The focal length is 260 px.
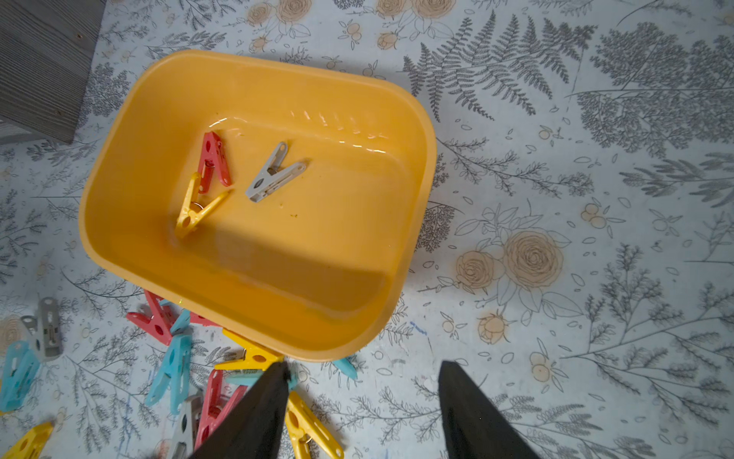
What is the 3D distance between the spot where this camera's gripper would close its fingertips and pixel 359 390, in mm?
116

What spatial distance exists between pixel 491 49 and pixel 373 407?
292 millimetres

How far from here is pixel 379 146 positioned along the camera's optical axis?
22.2 cm

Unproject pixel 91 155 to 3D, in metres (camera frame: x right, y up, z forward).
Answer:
(-0.310, 0.078, 0.292)

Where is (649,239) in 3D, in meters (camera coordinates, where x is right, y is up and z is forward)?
(0.198, -0.006, 0.177)

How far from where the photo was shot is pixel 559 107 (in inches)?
8.10

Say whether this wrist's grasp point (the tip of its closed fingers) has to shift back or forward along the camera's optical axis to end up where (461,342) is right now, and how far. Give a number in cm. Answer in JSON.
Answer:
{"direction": "forward", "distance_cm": 9.1}

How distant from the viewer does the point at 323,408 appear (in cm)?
19.6

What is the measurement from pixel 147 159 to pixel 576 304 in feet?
1.162

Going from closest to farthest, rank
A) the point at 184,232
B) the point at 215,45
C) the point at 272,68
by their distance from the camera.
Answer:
the point at 272,68 < the point at 184,232 < the point at 215,45

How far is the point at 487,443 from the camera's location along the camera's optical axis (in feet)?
0.202

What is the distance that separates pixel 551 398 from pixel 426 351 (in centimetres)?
8.3

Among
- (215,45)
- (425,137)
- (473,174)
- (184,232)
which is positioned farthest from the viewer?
(215,45)

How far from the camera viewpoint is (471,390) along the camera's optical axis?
3.07 inches

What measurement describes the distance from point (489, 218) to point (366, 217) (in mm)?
96

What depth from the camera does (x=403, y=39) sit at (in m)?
0.245

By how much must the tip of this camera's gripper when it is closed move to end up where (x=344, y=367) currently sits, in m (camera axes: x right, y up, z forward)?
(-0.015, -0.045, 0.098)

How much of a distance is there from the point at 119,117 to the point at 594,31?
1.282 feet

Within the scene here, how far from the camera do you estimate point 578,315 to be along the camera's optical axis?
177mm

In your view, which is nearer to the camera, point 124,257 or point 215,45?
point 124,257

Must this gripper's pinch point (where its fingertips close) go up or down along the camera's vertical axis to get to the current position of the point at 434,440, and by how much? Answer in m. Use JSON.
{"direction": "down", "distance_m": 0.086}

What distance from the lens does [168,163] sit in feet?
0.787

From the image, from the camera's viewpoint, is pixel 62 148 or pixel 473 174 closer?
pixel 473 174

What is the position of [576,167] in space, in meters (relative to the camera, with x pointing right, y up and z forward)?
(0.162, 0.044, 0.195)

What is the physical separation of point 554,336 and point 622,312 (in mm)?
46

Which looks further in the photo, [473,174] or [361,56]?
[361,56]

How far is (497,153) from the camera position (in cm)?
20.8
